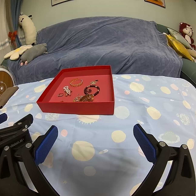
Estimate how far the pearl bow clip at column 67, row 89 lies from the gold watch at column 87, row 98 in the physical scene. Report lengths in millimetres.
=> 98 mm
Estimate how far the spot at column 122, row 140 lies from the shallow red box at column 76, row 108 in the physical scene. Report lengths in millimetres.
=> 146 mm
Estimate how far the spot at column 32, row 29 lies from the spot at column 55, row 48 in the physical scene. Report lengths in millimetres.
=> 852 mm
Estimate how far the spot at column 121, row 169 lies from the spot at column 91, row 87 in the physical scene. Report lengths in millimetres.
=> 298 mm
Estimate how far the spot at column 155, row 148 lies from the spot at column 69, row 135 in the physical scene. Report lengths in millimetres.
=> 204 mm
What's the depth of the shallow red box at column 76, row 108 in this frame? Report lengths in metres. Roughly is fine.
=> 0.25 m
